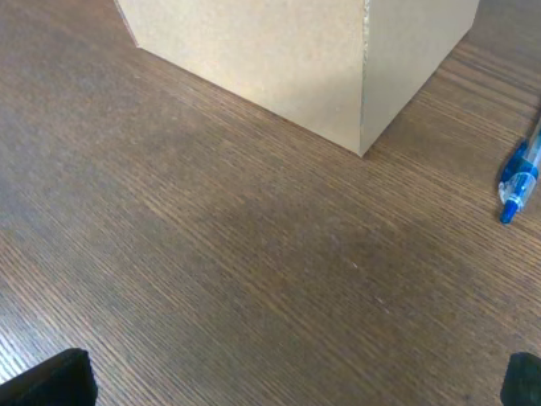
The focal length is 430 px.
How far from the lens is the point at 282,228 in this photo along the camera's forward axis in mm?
220

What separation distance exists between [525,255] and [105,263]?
206 millimetres

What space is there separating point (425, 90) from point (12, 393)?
250 millimetres

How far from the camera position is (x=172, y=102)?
0.934 feet

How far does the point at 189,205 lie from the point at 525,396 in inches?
7.33

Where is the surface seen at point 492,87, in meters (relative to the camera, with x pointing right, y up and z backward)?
(0.133, 0.069, -0.249)

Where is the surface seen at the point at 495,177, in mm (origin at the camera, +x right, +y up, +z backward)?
(117, 13, -216)

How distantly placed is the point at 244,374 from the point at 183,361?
0.028 metres

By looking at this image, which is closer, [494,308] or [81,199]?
[494,308]

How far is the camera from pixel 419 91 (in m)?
0.256

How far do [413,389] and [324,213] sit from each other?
0.093 meters

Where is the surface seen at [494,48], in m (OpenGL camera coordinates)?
(0.144, 0.100, -0.267)

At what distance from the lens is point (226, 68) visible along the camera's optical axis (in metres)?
0.258

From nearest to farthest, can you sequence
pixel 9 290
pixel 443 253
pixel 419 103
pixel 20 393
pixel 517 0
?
pixel 20 393
pixel 443 253
pixel 9 290
pixel 419 103
pixel 517 0

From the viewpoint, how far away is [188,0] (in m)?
0.234

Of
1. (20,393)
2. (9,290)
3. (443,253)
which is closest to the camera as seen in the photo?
(20,393)

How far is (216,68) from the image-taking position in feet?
0.875

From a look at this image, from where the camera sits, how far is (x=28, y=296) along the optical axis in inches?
8.76

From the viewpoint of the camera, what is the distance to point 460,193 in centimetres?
21.4

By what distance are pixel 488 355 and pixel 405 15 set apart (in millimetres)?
153

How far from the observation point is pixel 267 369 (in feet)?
0.601

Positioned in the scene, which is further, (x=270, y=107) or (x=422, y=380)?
(x=270, y=107)
